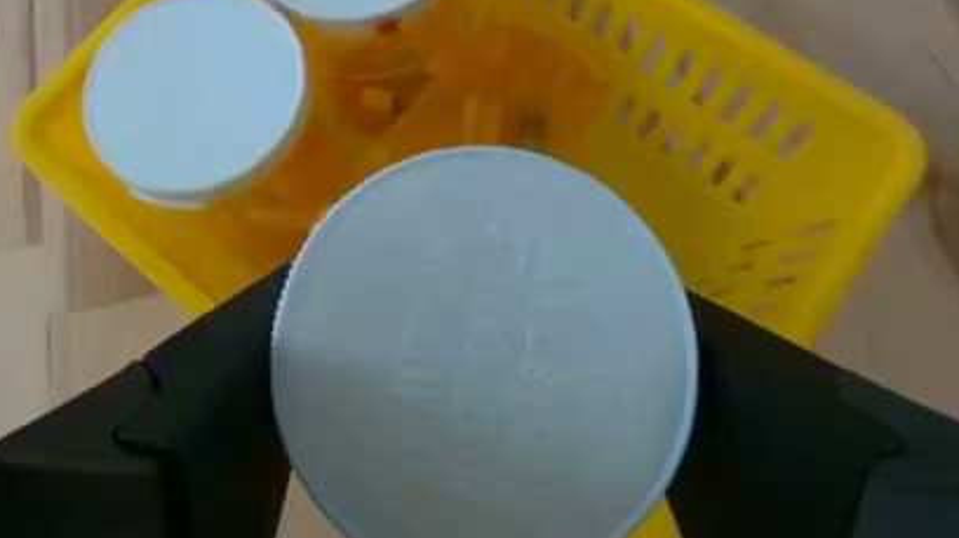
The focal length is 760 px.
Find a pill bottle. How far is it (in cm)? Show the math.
Pixel: (487, 372)
Edge pixels: (271, 368), (696, 368)
Apparent span = 696 - 271 = 425 px
Actual span ≈ 4.3 cm
Depth = focal length × actual span / apparent span = 760 × 4.3 / 425 = 7.7 cm
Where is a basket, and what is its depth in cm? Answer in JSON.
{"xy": [826, 172], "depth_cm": 15.7}
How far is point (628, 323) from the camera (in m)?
0.078
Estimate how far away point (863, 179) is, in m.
0.147
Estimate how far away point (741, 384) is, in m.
0.075
